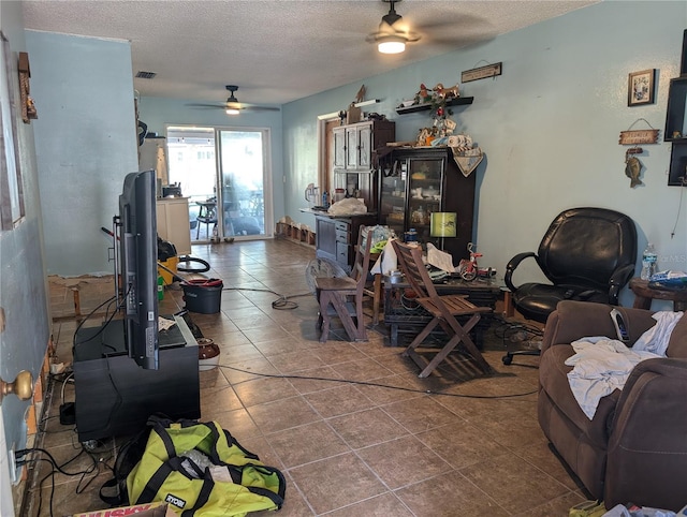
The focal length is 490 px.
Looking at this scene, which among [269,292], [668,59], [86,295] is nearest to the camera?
[668,59]

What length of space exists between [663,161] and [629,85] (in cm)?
57

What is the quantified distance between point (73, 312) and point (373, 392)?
297 centimetres

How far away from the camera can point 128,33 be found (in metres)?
4.18

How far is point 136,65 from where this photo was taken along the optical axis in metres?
5.50

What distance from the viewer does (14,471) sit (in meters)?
1.81

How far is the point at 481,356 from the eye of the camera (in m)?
3.21

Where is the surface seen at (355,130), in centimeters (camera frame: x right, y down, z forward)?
(15, -157, 600)

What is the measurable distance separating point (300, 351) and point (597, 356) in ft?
6.84

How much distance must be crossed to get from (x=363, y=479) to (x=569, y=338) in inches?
46.3

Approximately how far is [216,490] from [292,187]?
7.23 metres

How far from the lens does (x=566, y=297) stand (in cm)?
328

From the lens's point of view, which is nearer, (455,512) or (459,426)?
(455,512)

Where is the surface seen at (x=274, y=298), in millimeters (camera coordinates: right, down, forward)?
(-710, 413, 5031)

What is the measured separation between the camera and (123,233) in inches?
81.0

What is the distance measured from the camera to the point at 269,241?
881cm

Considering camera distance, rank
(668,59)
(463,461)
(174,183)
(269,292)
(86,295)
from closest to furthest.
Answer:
1. (463,461)
2. (668,59)
3. (86,295)
4. (269,292)
5. (174,183)

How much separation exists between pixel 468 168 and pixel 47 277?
369 centimetres

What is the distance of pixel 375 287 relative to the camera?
4.20 m

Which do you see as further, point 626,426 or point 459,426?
point 459,426

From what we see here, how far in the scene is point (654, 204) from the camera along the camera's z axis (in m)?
3.21

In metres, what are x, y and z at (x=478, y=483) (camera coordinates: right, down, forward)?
(0.58, 0.97, 2.11)

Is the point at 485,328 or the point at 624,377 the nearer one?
the point at 624,377
